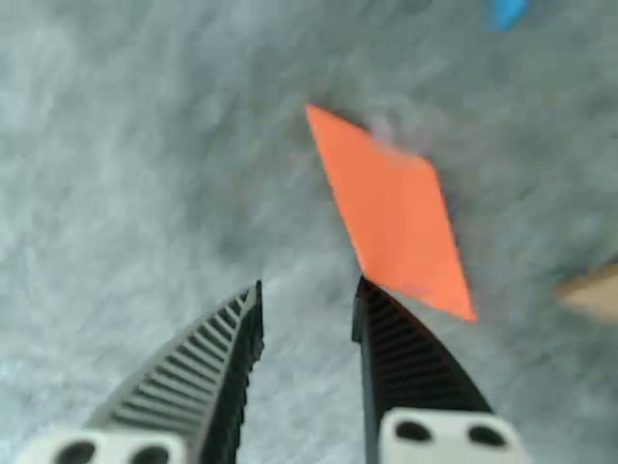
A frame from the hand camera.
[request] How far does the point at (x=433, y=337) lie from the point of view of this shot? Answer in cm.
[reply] 9.9 centimeters
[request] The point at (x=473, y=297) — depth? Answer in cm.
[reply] 12.7 centimeters
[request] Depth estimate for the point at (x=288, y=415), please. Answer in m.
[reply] 0.141 meters
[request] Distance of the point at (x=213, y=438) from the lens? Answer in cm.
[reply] 7.7 centimeters
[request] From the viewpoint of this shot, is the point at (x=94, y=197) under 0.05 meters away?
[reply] no
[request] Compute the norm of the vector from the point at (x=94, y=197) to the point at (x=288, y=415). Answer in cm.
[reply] 8.8 centimeters
